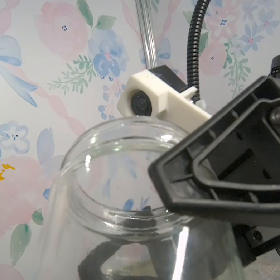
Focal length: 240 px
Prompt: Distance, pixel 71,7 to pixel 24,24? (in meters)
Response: Roughly 0.149 meters in a straight line.

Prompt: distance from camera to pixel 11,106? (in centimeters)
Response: Close to 57.2 centimeters.

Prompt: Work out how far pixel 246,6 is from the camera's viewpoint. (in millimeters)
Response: 677 millimeters, roughly.

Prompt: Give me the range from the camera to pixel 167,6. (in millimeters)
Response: 831 millimeters from the camera.

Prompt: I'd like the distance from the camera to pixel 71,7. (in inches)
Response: About 27.5 inches.

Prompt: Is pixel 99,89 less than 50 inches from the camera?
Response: yes

